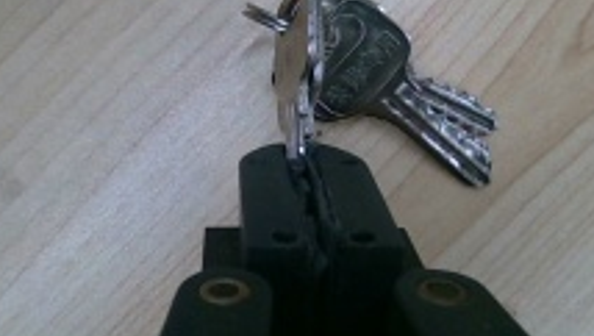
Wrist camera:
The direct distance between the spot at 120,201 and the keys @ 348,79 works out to fifty-eight millimetres.
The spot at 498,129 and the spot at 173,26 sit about seventy-eight millimetres from each other.
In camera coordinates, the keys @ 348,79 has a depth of one hundred twenty-four millimetres.
